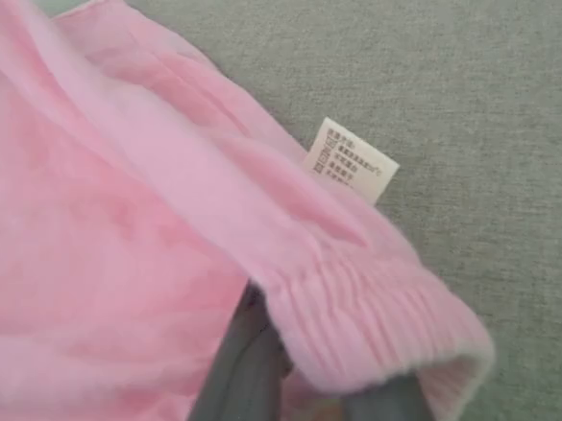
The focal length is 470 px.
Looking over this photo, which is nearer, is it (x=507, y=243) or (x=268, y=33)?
(x=507, y=243)

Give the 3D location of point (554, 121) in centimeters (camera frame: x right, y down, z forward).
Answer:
(9.0, -2.9, 14.8)

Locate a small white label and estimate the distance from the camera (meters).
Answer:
[353, 160], 0.140 meters

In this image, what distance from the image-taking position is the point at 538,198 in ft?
0.45

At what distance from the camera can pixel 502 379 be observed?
0.12 meters

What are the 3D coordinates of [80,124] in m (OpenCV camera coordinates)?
(-0.078, -0.034, 0.186)

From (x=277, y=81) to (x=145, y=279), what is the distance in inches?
4.04

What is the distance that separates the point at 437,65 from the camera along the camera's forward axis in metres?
0.18

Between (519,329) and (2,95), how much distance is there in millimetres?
242

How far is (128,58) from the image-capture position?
22.8cm

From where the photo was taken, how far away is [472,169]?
0.489 feet

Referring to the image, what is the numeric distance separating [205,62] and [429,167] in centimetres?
11.8

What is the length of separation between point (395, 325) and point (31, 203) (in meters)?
0.17

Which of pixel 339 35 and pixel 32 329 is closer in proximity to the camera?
pixel 32 329

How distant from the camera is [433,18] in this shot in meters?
0.20

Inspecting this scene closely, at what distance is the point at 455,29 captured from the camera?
18.9cm

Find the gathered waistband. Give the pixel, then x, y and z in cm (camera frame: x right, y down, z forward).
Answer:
(373, 311), at (1.4, 1.6, 7.4)

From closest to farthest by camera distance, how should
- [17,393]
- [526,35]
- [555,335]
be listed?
[555,335] → [17,393] → [526,35]

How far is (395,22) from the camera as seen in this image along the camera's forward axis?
8.06 inches
